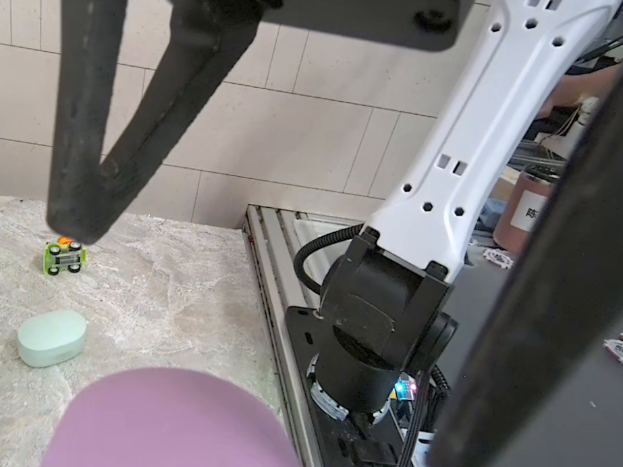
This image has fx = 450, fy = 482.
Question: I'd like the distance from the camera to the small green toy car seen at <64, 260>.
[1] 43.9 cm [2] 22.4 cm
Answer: 1

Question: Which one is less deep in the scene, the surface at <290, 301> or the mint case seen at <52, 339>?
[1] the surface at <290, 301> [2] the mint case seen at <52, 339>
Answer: 2

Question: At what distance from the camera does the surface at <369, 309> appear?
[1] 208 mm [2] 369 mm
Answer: 2

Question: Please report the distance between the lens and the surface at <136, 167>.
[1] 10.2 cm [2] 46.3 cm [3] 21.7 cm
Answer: 1

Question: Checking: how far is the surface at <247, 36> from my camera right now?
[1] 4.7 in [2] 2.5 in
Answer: 1

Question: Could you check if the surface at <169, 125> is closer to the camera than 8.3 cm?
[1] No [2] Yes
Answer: 1

